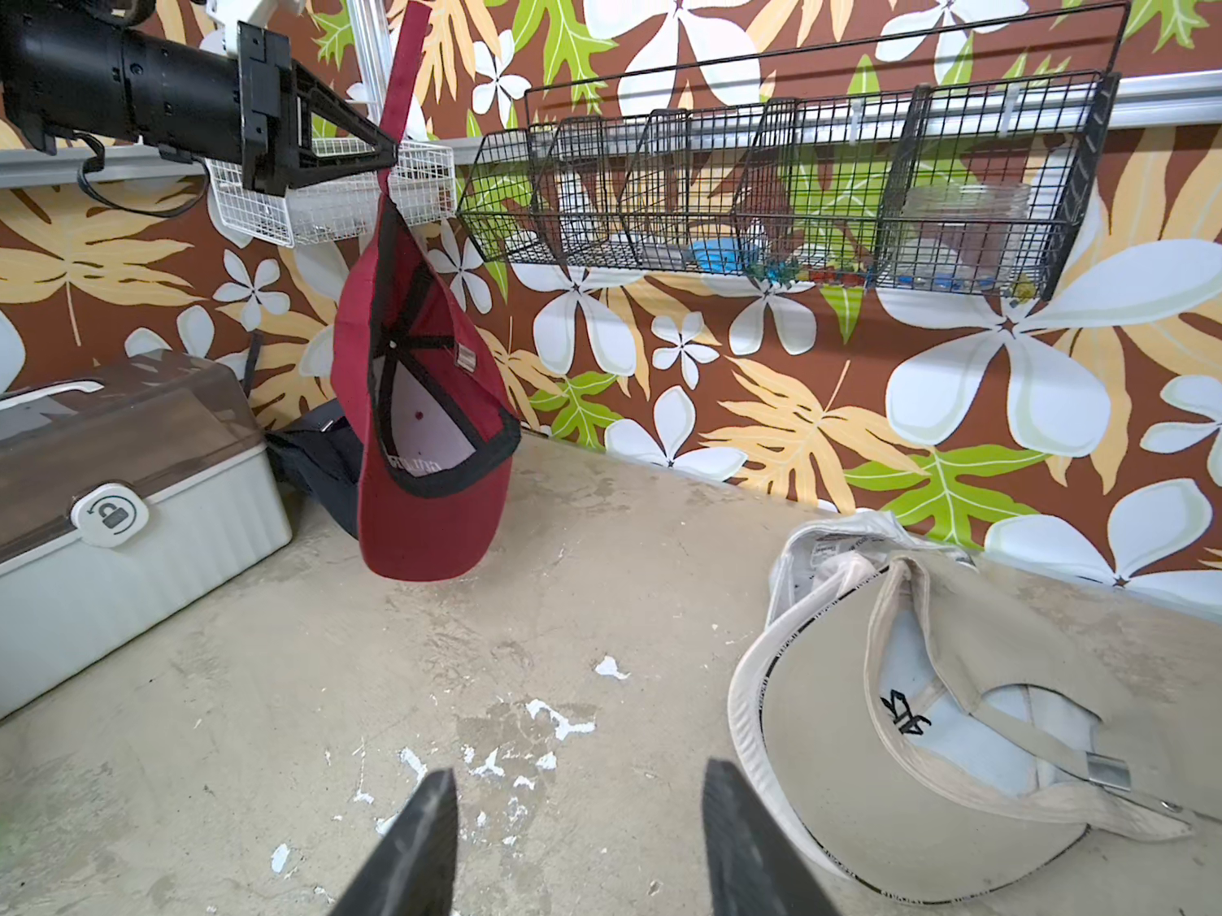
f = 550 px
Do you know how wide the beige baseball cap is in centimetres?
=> About 23.9 centimeters, judging by the image.
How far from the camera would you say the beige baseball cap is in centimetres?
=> Looks like 38.4 centimeters.
